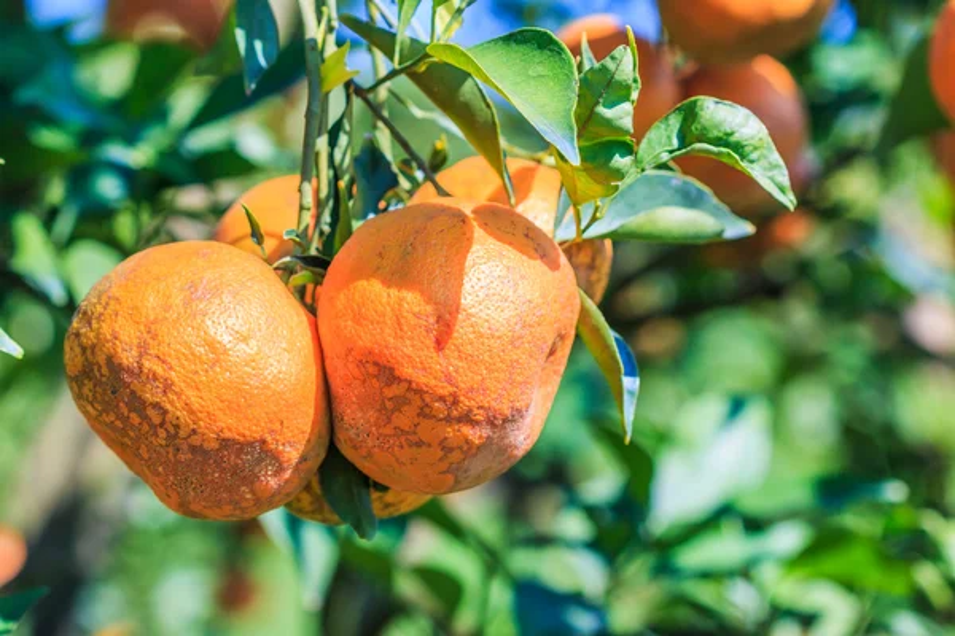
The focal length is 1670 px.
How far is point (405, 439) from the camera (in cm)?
39.5
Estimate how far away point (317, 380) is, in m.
0.41
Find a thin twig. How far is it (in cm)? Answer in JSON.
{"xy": [398, 139], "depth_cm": 44.1}
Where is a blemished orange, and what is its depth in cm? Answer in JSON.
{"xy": [443, 342], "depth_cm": 39.0}
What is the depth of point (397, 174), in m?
0.45
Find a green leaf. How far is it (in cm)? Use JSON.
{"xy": [661, 213], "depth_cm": 45.4}
